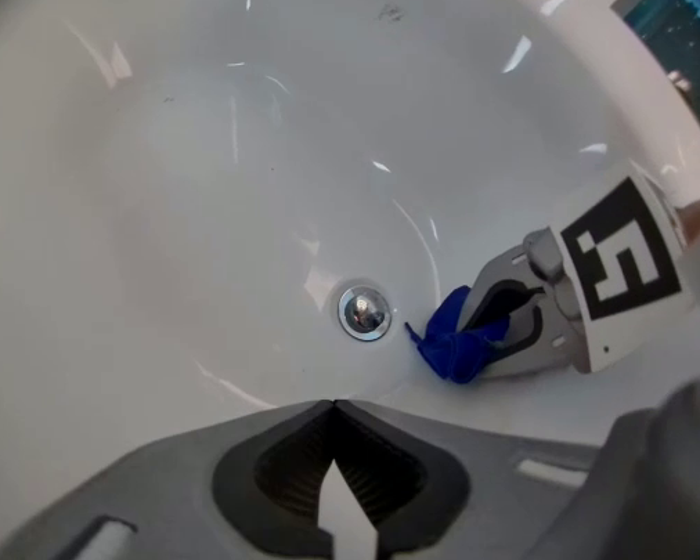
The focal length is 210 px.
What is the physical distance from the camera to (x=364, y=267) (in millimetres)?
274

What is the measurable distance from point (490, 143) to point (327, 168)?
228 mm

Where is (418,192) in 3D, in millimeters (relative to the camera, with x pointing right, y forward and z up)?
(101, 298, 130)

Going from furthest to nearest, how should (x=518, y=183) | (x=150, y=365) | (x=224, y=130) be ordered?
1. (x=224, y=130)
2. (x=518, y=183)
3. (x=150, y=365)

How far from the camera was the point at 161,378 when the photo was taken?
0.15m

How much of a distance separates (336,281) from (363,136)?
239 millimetres

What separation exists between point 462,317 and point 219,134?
0.43 m

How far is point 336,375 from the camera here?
0.705ft

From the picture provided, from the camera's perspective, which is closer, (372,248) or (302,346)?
(302,346)

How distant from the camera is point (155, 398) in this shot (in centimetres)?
14.3

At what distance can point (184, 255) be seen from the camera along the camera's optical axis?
0.692 feet

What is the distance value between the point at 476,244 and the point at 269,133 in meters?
0.35

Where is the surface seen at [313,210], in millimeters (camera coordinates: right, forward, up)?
(-49, 277, 95)

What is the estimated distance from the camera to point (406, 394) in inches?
8.75

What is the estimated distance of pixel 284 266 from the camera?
0.24m

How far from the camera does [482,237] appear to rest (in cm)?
26.1
